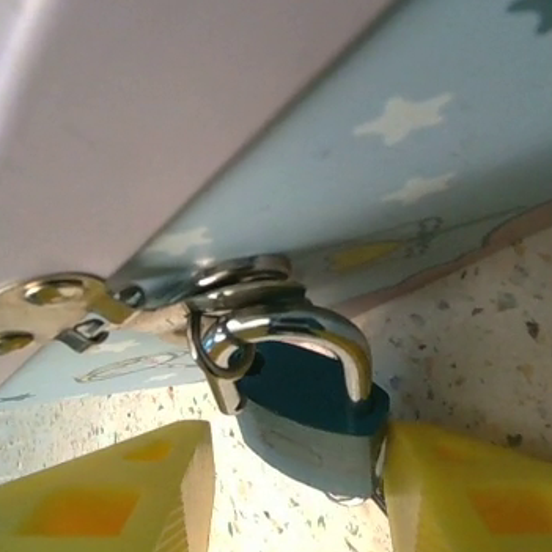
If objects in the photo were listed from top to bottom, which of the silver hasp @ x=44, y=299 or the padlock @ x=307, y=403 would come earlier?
the silver hasp

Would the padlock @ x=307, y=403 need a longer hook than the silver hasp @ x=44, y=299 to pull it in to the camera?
yes

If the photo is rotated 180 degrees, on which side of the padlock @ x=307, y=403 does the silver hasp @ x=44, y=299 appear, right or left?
right

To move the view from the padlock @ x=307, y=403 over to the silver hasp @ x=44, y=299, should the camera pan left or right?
left

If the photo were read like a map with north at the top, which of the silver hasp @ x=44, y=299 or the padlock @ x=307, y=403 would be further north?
the silver hasp

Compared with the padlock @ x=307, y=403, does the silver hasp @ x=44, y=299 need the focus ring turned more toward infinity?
no

